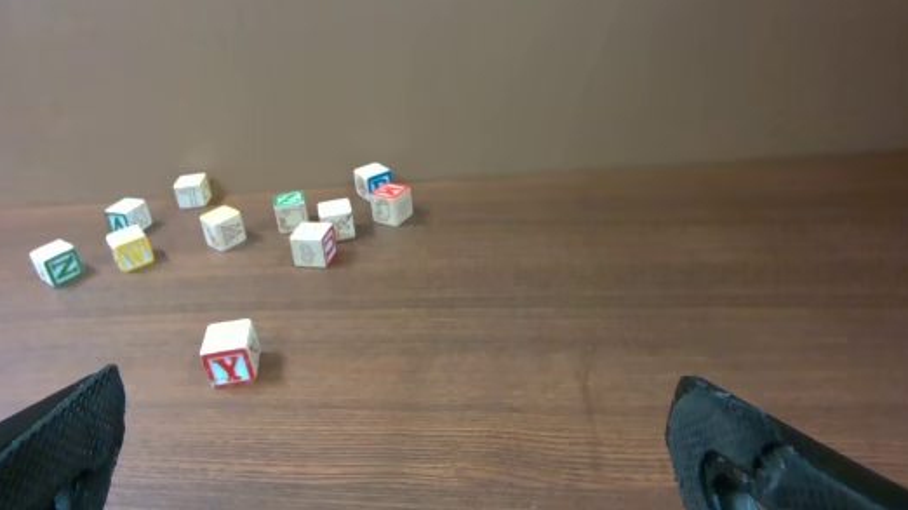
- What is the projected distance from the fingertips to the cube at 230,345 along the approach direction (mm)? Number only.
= 220
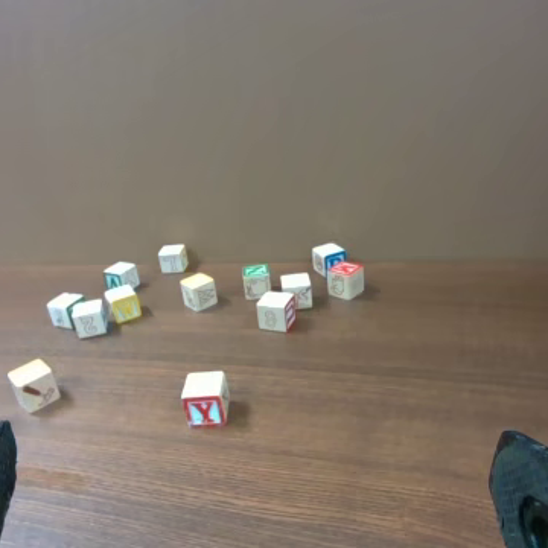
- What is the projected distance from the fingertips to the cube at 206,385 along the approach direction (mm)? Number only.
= 240
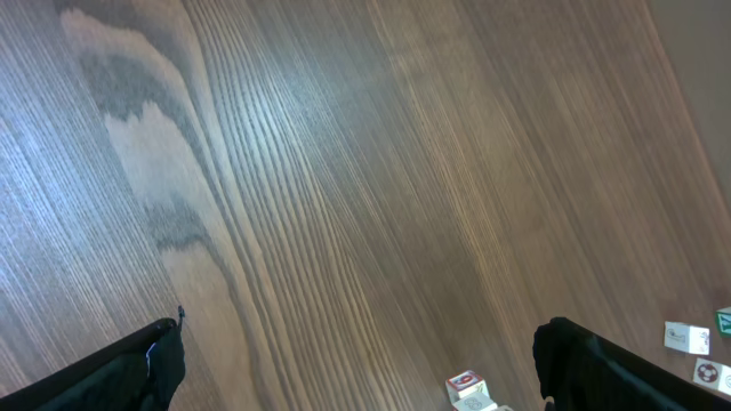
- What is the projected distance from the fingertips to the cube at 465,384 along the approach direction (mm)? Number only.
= 172
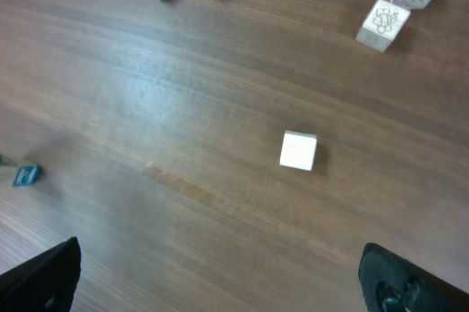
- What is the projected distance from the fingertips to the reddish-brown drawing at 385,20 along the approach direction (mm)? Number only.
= 219
